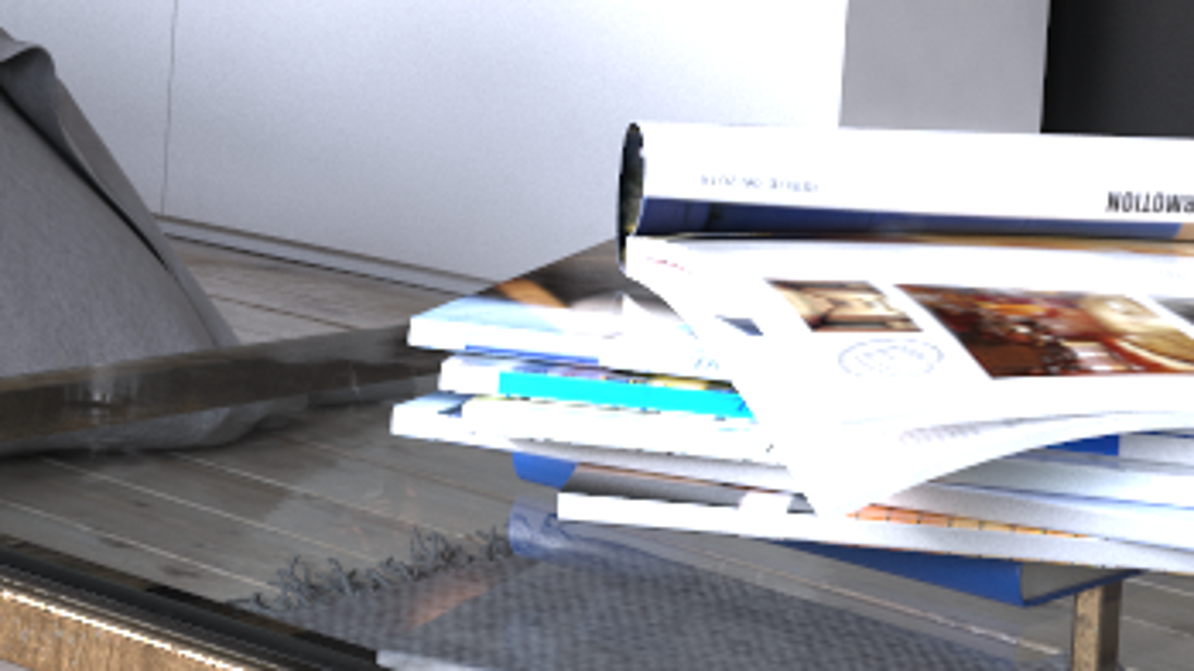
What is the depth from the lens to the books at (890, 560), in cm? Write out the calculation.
Opposite edges: (512, 464), (1105, 584)
Physical size parallel to the image plane ≈ 22.8 cm
Apparent size = √((1105 - 512)² + (584 - 464)²) = 605 px
Focal length ≈ 3030 px
Depth = focal length × physical size / apparent size = 3030 × 22.8 / 605 = 114.2 cm
